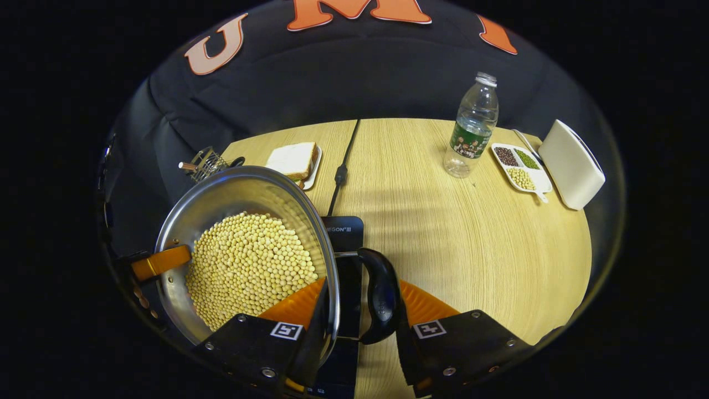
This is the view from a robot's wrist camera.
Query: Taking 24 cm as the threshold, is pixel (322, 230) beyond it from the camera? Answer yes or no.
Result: No.
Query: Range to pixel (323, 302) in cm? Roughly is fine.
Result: 10
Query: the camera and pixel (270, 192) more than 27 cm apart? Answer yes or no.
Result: No.
